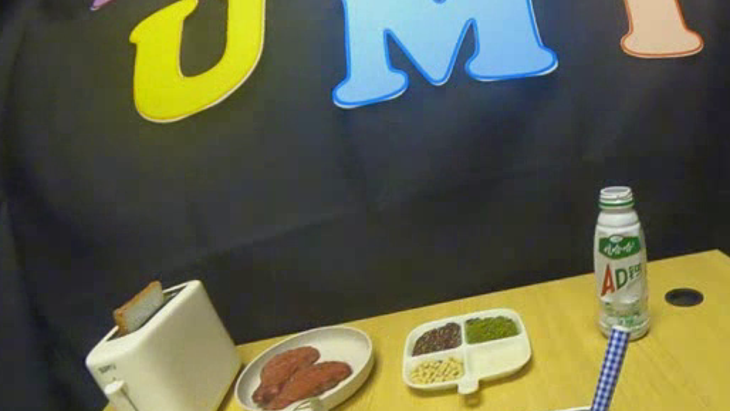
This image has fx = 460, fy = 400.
How much distance lies between the spot at (514,306) and the spot at (352,359), point to point (centimeters)? Reply in plain English. About 24.6 centimeters, straight-line.
What distance is the spot at (341,256) from the camera at (centimeters)? Reply in plain English. The spot at (341,256) sits about 73.5 centimeters away.
How far away does the spot at (644,373) sit from the point where this was shot (centimeters)? Reply in plain English. I'd estimate 36.6 centimeters.
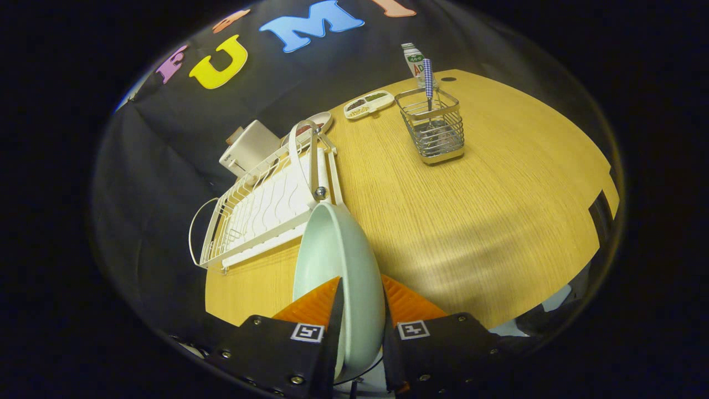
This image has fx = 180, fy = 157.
How much distance lies between the small dish at (320,119) and the wooden table at (471,204), point to point (centimeters)? Reply in plain English. About 56.1 centimeters, straight-line.
What distance is the wooden table at (471,204) from the camera at (centimeters)? Reply in plain English. The wooden table at (471,204) sits about 18.7 centimeters away.
How far away does the small dish at (320,119) sit from the point where this was shot (centimeters)? Reply in plain English. I'd estimate 54.7 centimeters.
